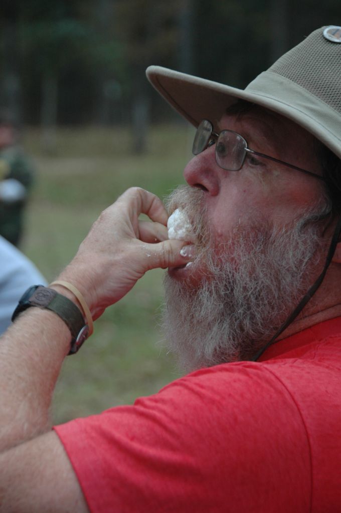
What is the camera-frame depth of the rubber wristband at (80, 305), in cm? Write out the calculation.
Edge pixels: (55, 280), (93, 332)
Actual size across the line of sight ≈ 5.6 cm
Size in pixels = √((93 - 55)² + (332 - 280)²) = 64 px
Focal length ≈ 2240 px
Depth = focal length · actual size / size in pixels = 2240 · 5.6 / 64 = 196.0 cm
